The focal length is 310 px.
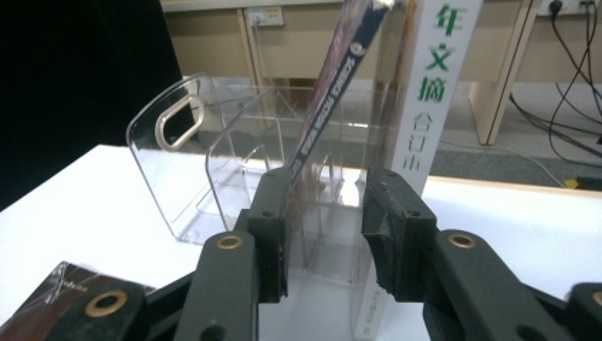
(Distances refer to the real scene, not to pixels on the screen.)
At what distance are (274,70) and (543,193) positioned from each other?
4.775 ft

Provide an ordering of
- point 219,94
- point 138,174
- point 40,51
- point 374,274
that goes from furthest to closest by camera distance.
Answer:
1. point 40,51
2. point 138,174
3. point 219,94
4. point 374,274

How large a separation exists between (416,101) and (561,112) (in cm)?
213.2

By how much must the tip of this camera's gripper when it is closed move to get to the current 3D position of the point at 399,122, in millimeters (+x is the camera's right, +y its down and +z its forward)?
(31, -26, 11)

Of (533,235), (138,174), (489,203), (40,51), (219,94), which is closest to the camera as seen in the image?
(533,235)

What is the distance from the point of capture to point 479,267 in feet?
0.199

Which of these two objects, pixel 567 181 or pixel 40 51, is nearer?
pixel 40 51

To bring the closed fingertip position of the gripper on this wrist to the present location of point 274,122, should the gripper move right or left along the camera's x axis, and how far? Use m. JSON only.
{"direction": "left", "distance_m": 0.041}

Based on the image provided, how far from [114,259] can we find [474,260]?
36.9 cm

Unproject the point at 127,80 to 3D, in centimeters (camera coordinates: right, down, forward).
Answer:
(-78.3, -41.0, 138.3)

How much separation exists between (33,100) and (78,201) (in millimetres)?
1043

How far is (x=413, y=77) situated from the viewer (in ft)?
0.362

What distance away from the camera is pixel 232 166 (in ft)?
0.989

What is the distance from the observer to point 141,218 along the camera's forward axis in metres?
0.384

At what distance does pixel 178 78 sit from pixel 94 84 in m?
0.366

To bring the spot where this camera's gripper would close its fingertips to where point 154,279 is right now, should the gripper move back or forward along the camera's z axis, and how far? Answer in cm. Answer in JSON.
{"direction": "forward", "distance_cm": 19.5}

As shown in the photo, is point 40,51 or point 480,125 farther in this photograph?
point 480,125

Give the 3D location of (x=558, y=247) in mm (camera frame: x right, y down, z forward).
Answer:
(243, 72, 289)

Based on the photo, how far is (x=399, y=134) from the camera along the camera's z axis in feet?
0.410

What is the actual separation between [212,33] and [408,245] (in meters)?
1.745

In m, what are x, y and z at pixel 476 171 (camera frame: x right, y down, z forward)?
(0.794, 0.000, 1.392)

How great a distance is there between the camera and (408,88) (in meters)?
0.113

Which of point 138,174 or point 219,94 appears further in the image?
point 138,174

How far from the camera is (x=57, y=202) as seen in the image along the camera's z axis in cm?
42.6

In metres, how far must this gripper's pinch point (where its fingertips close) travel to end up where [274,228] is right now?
0.041

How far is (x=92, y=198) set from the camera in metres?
0.426

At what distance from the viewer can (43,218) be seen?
40.2 centimetres
